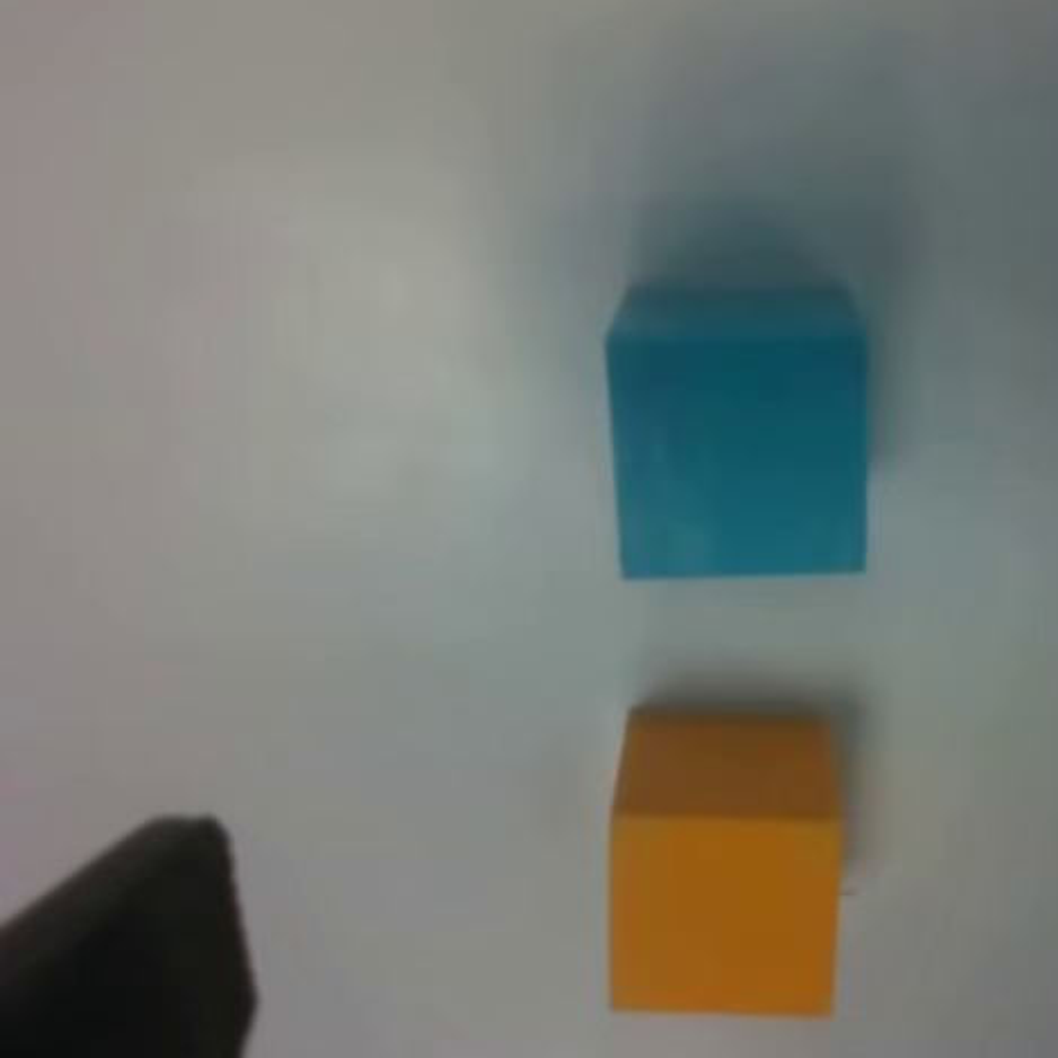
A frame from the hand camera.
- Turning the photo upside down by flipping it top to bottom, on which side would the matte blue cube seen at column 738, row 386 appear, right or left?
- Right.
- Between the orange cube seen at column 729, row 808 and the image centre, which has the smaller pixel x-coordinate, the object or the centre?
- The centre.
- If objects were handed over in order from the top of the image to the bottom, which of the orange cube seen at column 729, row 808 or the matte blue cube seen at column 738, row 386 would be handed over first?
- The matte blue cube.
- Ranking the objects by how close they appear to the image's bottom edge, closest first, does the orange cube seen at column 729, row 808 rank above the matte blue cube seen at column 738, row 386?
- Yes.
